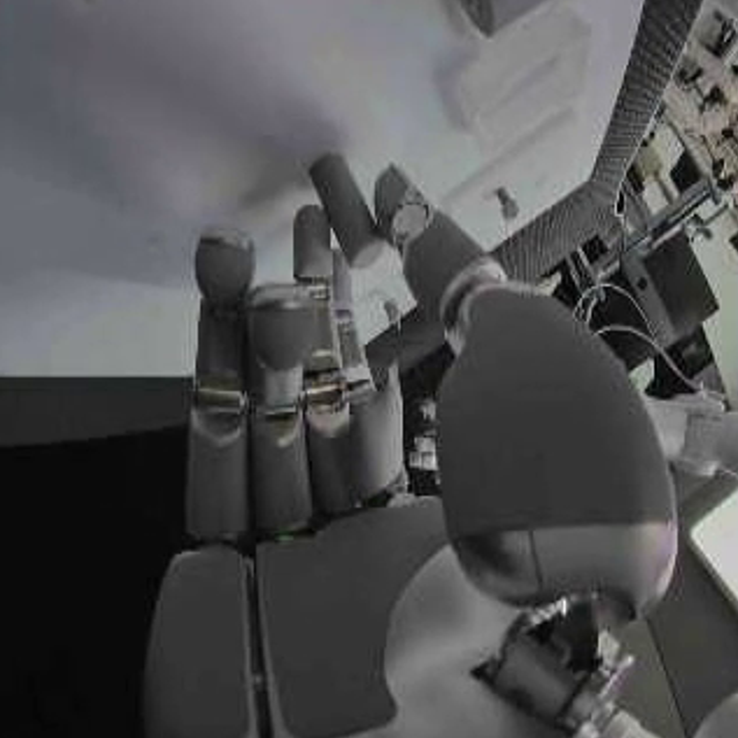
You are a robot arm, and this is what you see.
Query: Distance of the surface at x=524, y=240 from the lens? Round it. Write numbers in words.
Result: thirty-six centimetres
Query: The surface at x=271, y=117 vs the surface at x=366, y=303: is the first one nearer the camera? Answer yes or no.
Result: yes
Query: Does the surface at x=329, y=178 appear closer to the camera than the surface at x=161, y=308 in this picture? Answer yes or no.
Result: yes
Query: Estimate depth: the surface at x=273, y=91. Round it. Write numbers in words.
Result: nine centimetres
Query: What's the z-distance of the surface at x=606, y=273 from the camera? Round it. Write numbers in words.
Result: ninety-six centimetres
Query: How far is the surface at x=273, y=91 located from the surface at x=524, y=240? Round it. Write numbers in words.
Result: thirty-seven centimetres
Query: What is the direct line distance between the surface at x=329, y=178 and the surface at x=366, y=303? Round it. Write numbers in words.
Result: eighteen centimetres
Query: How far off is the surface at x=271, y=117 from the surface at x=606, y=273? Round it. Write numbers in words.
Result: one hundred thirty-one centimetres
